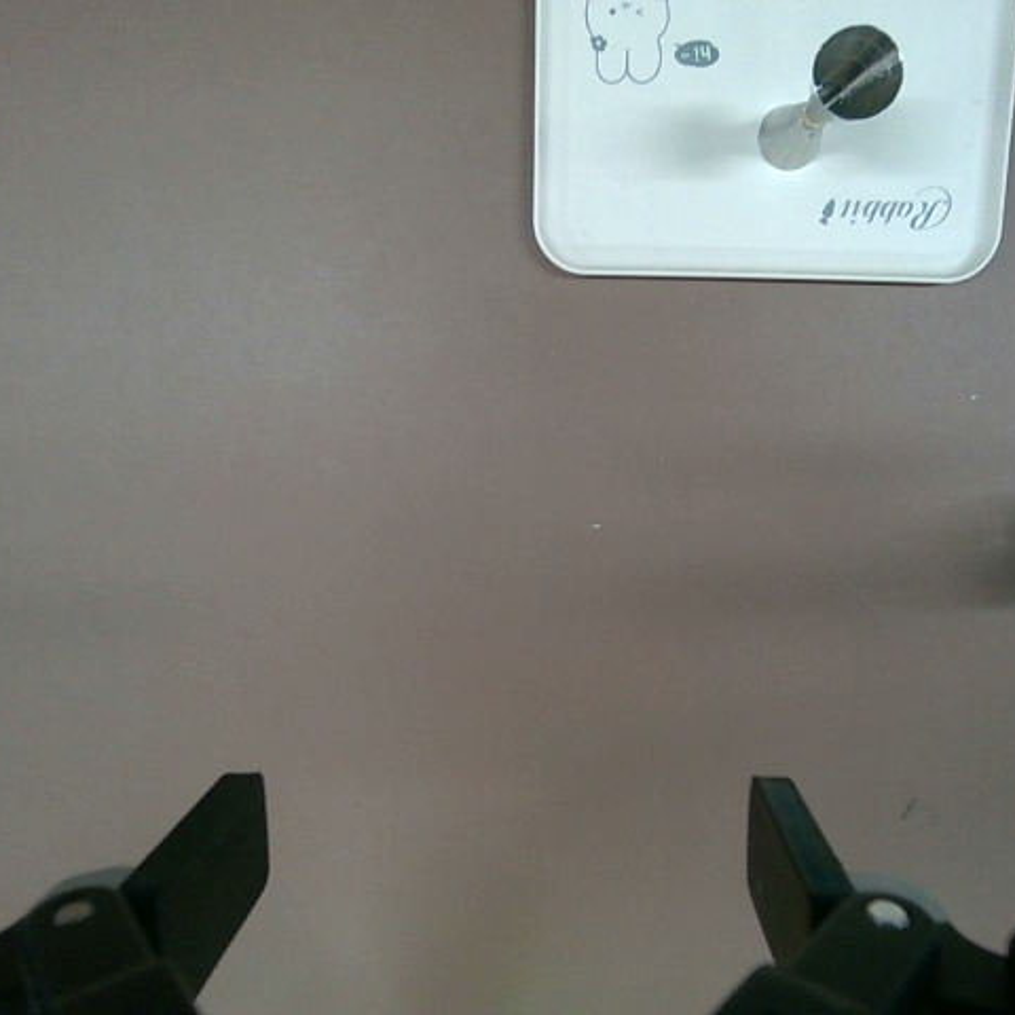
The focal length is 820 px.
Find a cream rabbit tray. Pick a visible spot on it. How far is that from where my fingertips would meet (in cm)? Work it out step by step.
Where the fingertips would meet: pixel (507, 826), depth ≈ 16.4 cm
Cream rabbit tray: pixel (658, 89), depth ≈ 52.5 cm
Ahead = object depth − fingertip depth = 52.5 − 16.4 = 36.1 cm
Right of the fingertips ≈ 7.5 cm
Down from the fingertips ≈ -33.7 cm
Distance = √(ahead² + right² + down²) = √(36.1² + 7.5² + (-33.7)²) = 50.0 cm
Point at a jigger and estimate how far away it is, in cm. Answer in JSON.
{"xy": [859, 72], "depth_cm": 41.5}
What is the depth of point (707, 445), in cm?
56.6
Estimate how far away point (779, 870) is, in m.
0.128
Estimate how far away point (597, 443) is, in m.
0.564
